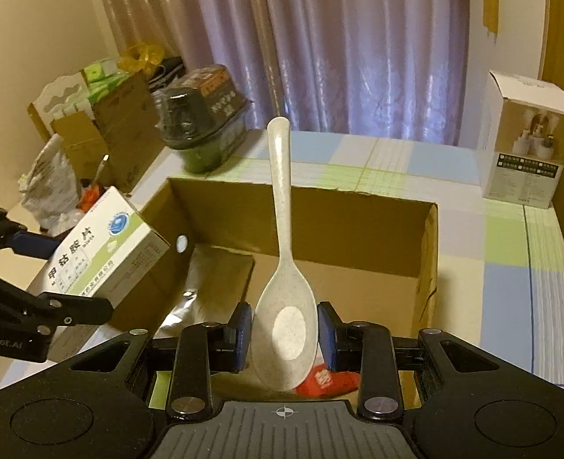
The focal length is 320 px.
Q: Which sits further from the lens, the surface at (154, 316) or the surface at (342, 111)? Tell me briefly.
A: My answer is the surface at (342, 111).
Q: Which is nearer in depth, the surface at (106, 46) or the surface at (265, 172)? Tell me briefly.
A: the surface at (265, 172)
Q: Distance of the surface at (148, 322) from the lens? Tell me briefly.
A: Its depth is about 16.3 inches.
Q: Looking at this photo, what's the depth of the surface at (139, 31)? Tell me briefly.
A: Somewhere near 60.1 inches.
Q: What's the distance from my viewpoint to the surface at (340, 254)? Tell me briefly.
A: About 17.5 inches.
